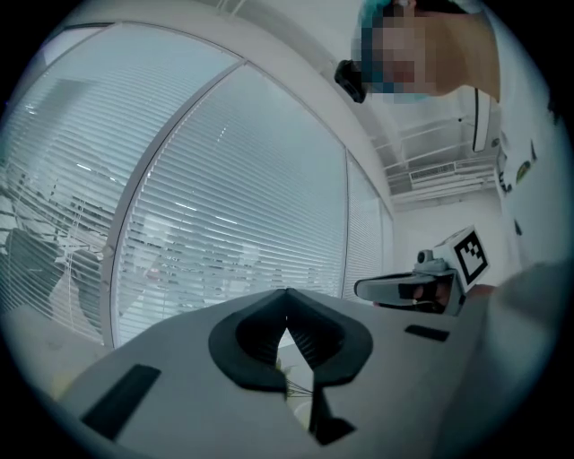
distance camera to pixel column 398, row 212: 2512 mm
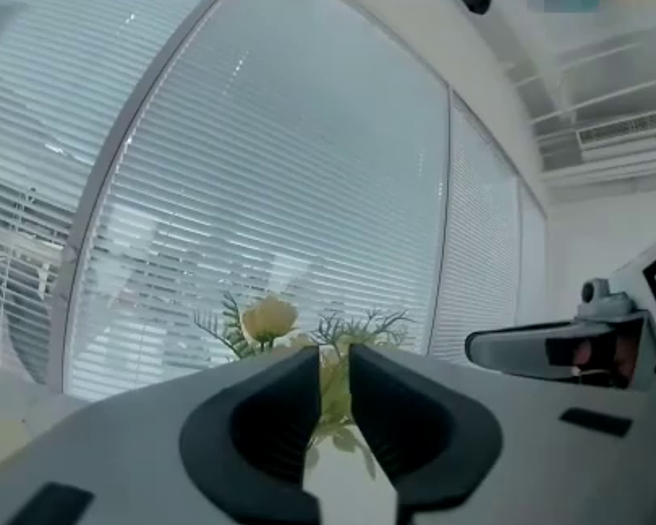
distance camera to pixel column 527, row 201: 1706 mm
